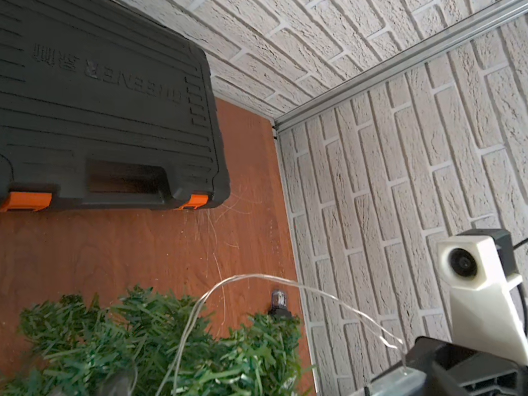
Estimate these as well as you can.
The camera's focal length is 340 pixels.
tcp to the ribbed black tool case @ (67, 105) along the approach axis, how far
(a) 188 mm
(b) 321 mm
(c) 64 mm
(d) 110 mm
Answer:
(b)
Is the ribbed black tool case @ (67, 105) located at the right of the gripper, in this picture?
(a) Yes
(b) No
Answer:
(b)
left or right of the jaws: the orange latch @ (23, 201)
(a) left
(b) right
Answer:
(a)
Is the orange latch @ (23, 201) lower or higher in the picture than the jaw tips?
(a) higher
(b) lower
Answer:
(a)
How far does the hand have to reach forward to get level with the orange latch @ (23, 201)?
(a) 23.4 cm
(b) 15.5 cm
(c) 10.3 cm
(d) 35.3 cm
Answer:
(a)
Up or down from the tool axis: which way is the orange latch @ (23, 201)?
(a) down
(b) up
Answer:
(a)
